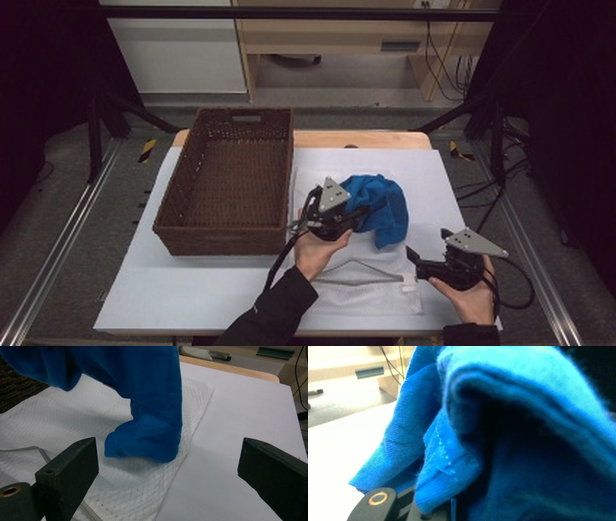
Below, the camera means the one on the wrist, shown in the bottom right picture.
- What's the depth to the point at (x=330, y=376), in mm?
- The point at (x=330, y=376) sits about 1057 millimetres away.
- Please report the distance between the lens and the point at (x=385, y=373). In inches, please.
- 51.0 inches from the camera.
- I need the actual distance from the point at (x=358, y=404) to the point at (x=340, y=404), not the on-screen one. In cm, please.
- I'd say 14.1 centimetres.
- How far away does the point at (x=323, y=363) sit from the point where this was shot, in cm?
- Maybe 101.0 centimetres.
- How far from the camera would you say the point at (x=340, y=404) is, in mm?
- Roughly 1374 millimetres from the viewpoint.
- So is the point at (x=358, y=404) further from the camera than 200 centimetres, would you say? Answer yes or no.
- No.
